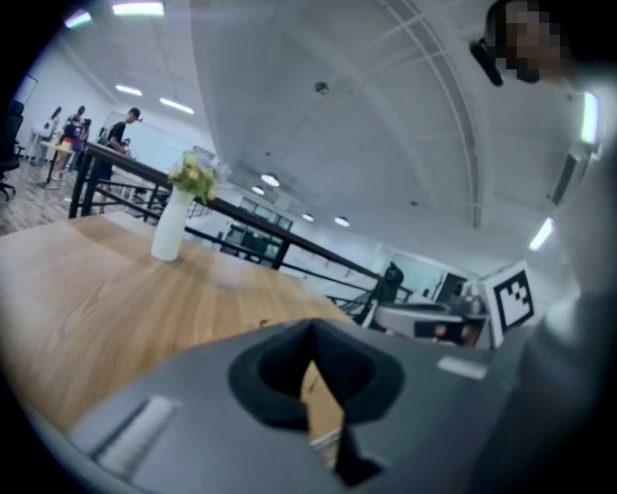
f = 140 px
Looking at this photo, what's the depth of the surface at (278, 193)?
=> 624.8 centimetres
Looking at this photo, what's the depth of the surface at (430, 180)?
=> 274.9 centimetres
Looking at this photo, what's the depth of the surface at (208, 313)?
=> 28.6 centimetres
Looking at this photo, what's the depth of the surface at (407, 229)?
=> 501.9 centimetres
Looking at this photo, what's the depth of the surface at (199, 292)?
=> 33.0 centimetres
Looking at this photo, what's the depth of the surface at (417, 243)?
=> 545.2 centimetres
